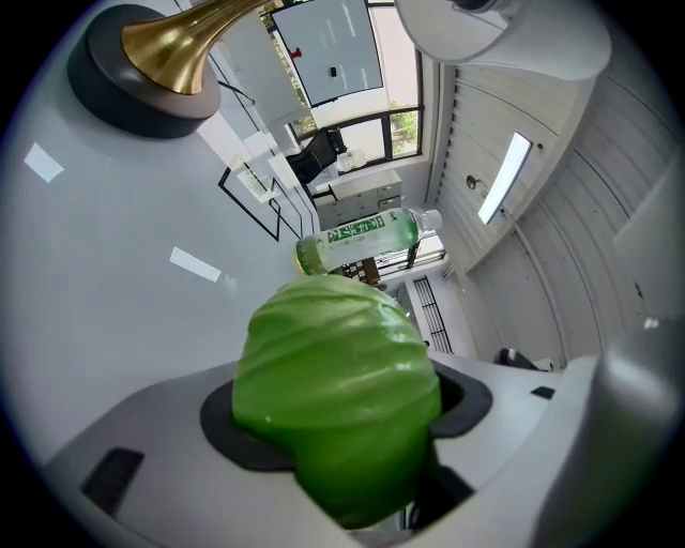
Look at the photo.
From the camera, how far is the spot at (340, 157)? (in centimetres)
about 205.7 centimetres

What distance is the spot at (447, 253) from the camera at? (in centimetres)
about 298.7 centimetres

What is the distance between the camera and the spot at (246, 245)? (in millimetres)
about 136 millimetres

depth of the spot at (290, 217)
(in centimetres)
about 25.2 centimetres

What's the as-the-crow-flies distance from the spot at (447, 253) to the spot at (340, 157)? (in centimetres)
about 270.1 centimetres

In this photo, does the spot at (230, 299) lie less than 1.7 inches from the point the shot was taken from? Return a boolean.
false

